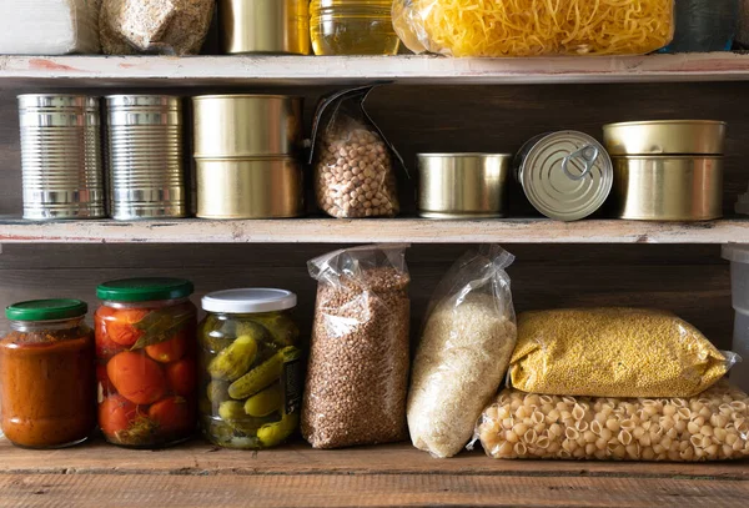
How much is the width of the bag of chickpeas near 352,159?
Approximately 7.3 cm.

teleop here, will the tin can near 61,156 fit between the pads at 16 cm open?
Yep.

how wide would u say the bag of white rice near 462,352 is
Approximately 7.8 cm.

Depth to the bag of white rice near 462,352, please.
Approximately 113.6 cm.

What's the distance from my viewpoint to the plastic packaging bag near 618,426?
Approximately 110.9 cm.

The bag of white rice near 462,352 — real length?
Approximately 19.3 cm.

